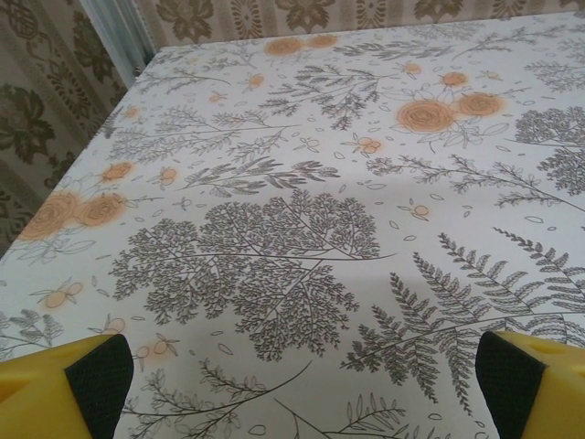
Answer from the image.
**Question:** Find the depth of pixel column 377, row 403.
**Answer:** Maybe 14.6 cm.

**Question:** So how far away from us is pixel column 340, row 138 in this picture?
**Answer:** Somewhere near 25.9 cm.

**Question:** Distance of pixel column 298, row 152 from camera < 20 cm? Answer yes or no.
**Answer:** No

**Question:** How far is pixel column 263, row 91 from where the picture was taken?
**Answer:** Roughly 31.7 cm from the viewpoint.

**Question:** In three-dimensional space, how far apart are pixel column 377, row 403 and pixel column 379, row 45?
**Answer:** Approximately 31.5 cm.

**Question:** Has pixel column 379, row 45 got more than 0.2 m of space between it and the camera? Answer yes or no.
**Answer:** Yes

